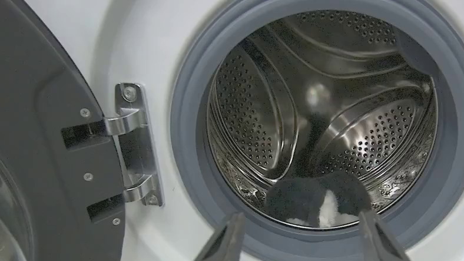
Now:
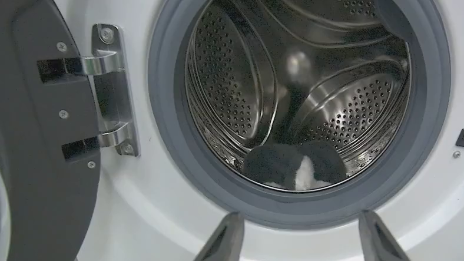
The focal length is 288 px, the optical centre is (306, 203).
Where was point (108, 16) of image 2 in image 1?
[131, 74]
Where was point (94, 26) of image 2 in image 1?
[117, 86]
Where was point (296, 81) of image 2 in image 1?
[316, 111]
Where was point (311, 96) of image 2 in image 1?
[331, 126]
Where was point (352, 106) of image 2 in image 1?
[374, 133]
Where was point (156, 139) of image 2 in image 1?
[180, 189]
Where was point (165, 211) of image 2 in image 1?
[189, 257]
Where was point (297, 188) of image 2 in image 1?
[321, 226]
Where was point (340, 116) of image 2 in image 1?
[362, 143]
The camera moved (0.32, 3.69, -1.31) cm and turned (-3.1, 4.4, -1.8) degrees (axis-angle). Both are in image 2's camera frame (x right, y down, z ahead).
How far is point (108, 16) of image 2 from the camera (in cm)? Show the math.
Match in image 1: (131, 74)
Lens distortion: too large to triangulate
Depth: about 27.5 cm
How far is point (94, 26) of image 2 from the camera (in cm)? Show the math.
Match in image 1: (117, 86)
Lens distortion: too large to triangulate
Depth: about 27.6 cm
